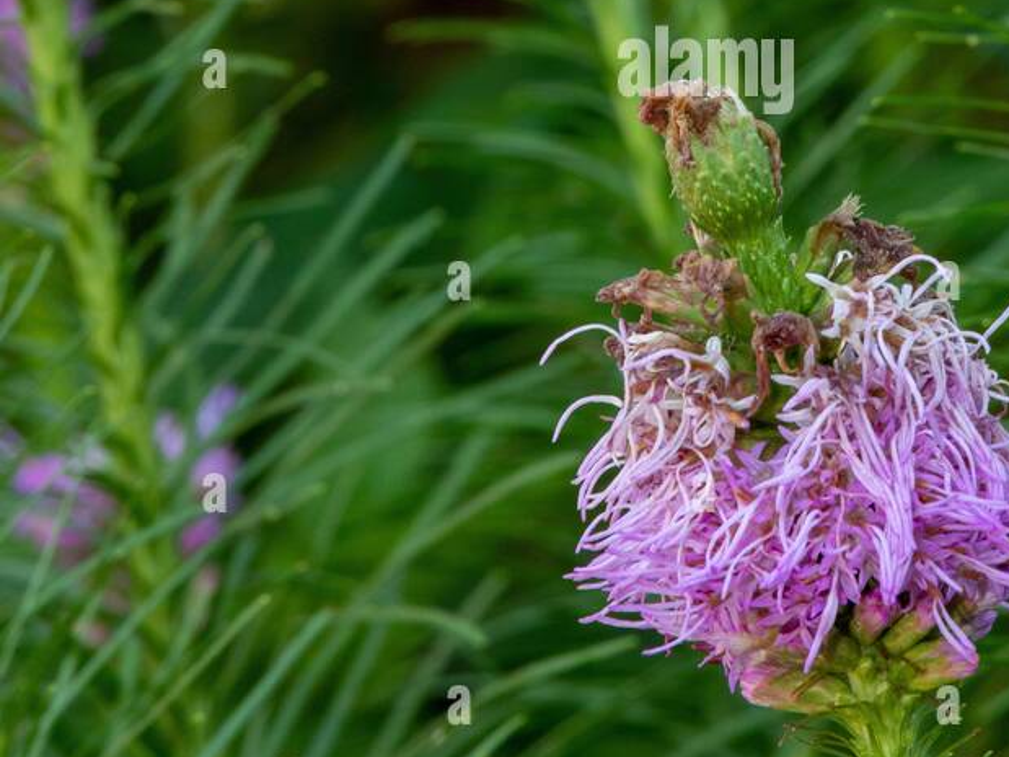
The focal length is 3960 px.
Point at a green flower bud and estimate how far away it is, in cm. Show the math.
Position in the image: (716, 162)
Edge pixels: (674, 87), (760, 234)
Apparent size = √((760 - 674)² + (234 - 87)²) = 170 px
Physical size ≈ 1.5 cm
Depth = focal length × physical size / apparent size = 3960 × 1.5 / 170 = 34.9 cm
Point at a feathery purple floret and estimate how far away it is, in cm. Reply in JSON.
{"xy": [823, 490], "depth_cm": 34.5}
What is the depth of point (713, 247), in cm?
35.7
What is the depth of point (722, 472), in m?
0.346
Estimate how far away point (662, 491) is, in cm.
34.8
